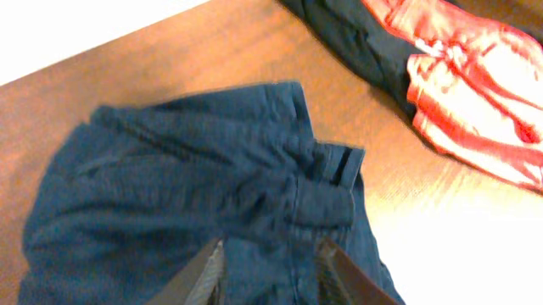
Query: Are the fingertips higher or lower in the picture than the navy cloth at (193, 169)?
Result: Lower
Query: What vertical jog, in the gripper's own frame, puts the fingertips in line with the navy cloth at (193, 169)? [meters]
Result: Down by 0.045 meters
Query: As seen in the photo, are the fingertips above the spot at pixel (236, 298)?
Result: Yes
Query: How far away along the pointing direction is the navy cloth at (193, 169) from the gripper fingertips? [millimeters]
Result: Around 136 millimeters
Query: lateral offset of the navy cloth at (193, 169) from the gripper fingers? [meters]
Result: Left by 0.068 meters
